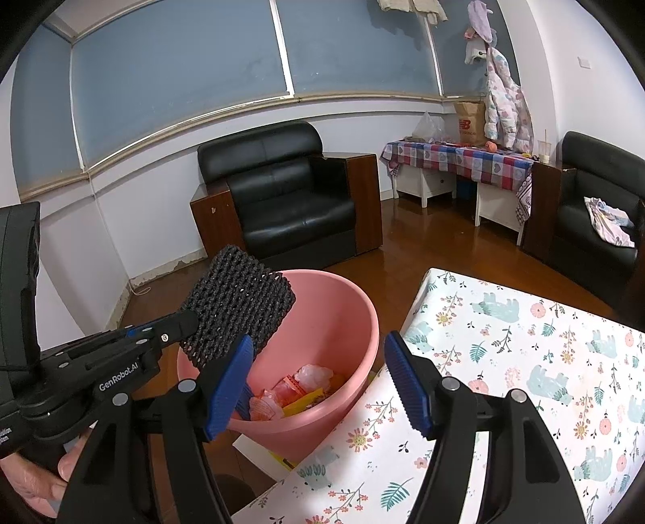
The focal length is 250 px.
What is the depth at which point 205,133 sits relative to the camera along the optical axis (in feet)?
4.278

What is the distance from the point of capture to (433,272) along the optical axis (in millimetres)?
318

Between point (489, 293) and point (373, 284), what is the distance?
0.882 meters

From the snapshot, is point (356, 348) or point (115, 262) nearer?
point (356, 348)

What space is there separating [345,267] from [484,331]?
3.556 ft

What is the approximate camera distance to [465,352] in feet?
0.718

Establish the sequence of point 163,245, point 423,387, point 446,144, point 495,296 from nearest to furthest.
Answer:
1. point 423,387
2. point 495,296
3. point 446,144
4. point 163,245

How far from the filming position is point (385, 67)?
5.020ft

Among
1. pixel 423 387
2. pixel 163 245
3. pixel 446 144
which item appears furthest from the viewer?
pixel 163 245

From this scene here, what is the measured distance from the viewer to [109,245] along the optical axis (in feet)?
4.221

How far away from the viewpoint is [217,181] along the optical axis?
1.326 m

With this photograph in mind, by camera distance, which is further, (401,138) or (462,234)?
(401,138)

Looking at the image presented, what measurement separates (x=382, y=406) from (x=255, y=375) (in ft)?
0.792

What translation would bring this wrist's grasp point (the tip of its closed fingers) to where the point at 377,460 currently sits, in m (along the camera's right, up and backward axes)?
(0.045, -0.113, -0.023)

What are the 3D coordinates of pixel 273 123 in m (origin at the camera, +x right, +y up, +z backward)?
(-0.322, 1.022, -1.455)

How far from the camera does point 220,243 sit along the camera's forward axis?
1.010 m

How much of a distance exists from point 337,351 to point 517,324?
26.3cm

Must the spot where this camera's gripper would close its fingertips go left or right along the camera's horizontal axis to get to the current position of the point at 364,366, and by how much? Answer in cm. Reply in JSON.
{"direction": "right", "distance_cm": 3.5}

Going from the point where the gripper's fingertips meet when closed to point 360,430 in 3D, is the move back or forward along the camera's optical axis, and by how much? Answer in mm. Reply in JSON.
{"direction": "forward", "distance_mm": 44}

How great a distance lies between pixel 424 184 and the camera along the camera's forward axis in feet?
5.821

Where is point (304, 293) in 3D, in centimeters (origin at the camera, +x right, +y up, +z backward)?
(-2.2, -2.8, -34.1)

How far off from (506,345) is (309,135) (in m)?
1.614

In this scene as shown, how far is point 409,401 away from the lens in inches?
3.17

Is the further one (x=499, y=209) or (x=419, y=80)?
(x=419, y=80)

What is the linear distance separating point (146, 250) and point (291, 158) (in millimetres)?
1245

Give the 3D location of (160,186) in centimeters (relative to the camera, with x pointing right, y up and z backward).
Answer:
(-109.5, 59.4, -136.1)

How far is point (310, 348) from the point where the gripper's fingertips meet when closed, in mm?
286
